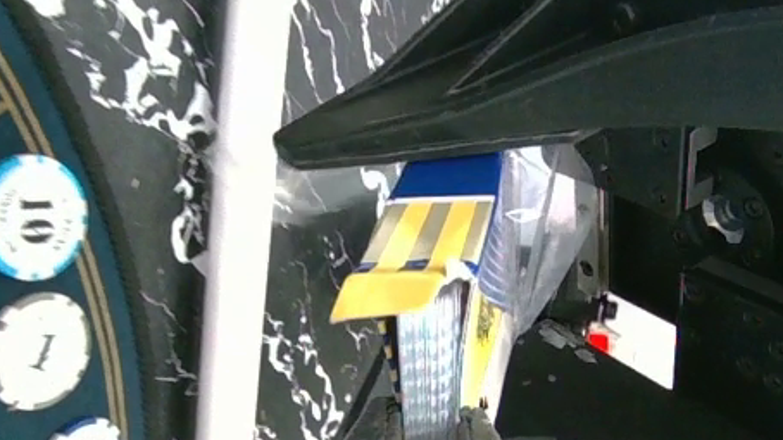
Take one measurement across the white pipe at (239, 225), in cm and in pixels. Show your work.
Actual size ~ 2.6 cm
Edge pixels: (209, 223), (271, 229)
Size in pixels = sqrt((271 - 209)**2 + (229 - 223)**2) = 62 px
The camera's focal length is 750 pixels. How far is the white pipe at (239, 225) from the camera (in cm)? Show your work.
Distance from the camera = focal length * actual size / size in pixels = 750 * 2.6 / 62 = 31.5 cm
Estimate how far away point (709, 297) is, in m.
0.191
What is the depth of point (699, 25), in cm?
13.4
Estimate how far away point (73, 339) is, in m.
0.261
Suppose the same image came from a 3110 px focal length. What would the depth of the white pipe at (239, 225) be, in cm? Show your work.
Distance from the camera = focal length * actual size / size in pixels = 3110 * 2.6 / 62 = 130.4 cm
